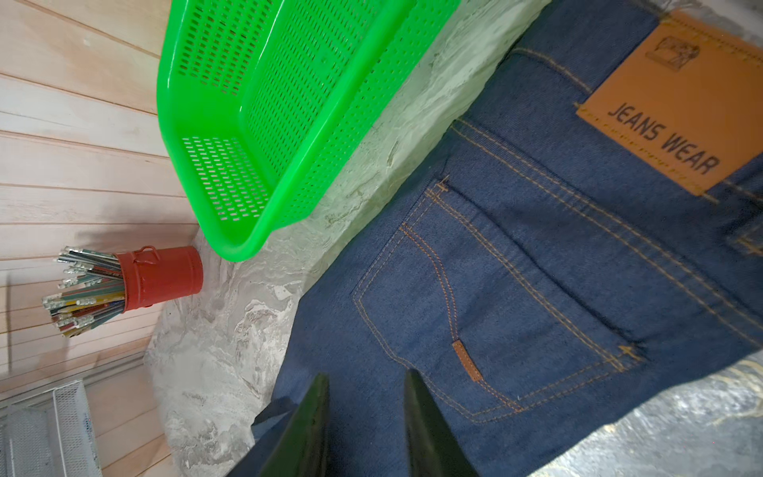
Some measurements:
Relative to my fingers, the green basket at (282, 78) is on my left.
Seen from the wrist camera, the pocket at (462, 310) is offset from the fingertips by 7.9 centimeters to the right.
The forward distance from the fingertips along the gripper's axis to the pocket at (462, 310) is 9.7 centimeters.
